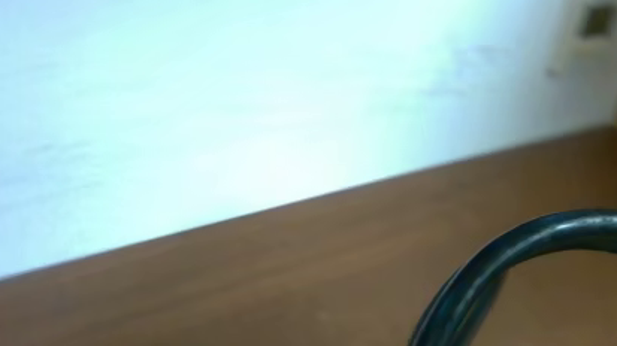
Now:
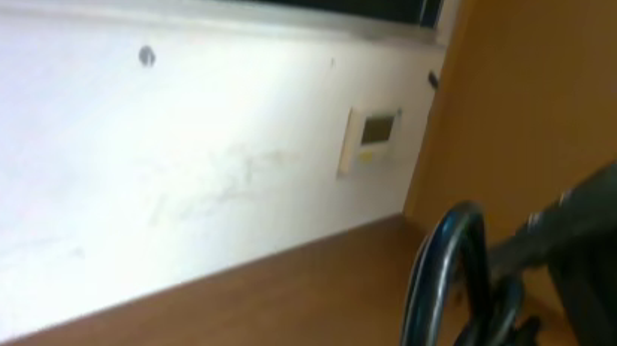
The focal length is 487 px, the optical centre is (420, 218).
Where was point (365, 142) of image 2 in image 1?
[582, 35]
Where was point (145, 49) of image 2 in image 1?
out of view
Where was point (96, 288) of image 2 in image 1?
[321, 173]
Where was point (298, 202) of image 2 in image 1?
[504, 102]
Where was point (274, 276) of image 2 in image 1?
[475, 178]
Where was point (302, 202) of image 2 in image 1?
[508, 102]
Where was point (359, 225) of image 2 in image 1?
[563, 133]
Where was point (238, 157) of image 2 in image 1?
[449, 49]
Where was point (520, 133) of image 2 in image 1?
out of view
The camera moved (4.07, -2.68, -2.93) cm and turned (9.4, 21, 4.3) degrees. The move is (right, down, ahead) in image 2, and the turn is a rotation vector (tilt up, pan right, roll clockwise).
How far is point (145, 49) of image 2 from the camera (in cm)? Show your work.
Match in image 1: out of view, so can't triangulate
Depth by eye ≈ 52.2 cm
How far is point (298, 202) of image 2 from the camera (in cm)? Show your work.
Match in image 1: (504, 102)
Lens distortion: small
Without the rotation = (504, 102) rotated by (-9.4, -21, -4.3) degrees = (318, 185)
Shift in x = 318 − 298 = 20 px
Pixels from centre = 318 − 420 = -102 px
Depth = (focal length × move right − pixels from centre × move ahead) ÷ shift = (487 × 4.07 − (-102) × (-2.93)) ÷ 20 = (1982.09 − 298.86) ÷ 20 = 1683.23 ÷ 20 = 84.2 cm
